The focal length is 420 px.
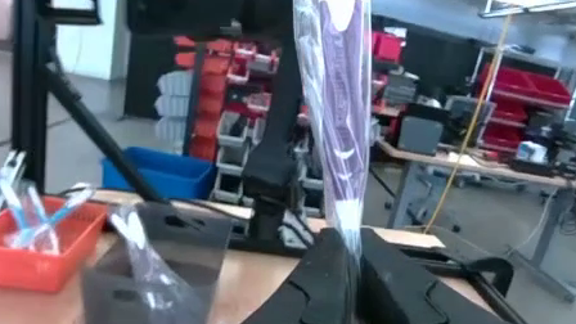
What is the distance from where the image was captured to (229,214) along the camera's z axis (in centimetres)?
78.2

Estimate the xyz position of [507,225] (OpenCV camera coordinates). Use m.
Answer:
(2.035, 0.591, 3.730)

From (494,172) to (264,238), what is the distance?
2.032 m

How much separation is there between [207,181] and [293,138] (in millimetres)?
1715

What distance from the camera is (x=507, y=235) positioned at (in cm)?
344.8

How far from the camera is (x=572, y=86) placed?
16.179 ft

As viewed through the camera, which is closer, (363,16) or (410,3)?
(363,16)

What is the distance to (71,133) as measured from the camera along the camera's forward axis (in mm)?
3869

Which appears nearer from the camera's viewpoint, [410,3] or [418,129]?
[418,129]

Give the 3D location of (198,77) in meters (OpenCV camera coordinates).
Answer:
(-0.547, -0.516, 2.596)

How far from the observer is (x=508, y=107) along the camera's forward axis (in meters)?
4.777

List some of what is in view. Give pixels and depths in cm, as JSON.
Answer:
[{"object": "wrapped purple toothbrush", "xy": [334, 134], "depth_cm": 11.2}]

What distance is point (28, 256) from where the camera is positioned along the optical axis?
46.8cm

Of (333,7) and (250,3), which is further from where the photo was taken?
(250,3)

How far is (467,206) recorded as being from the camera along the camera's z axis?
13.474ft

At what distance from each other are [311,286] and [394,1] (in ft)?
18.240

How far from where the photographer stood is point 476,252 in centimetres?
298.8

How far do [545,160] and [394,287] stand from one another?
2.996 m
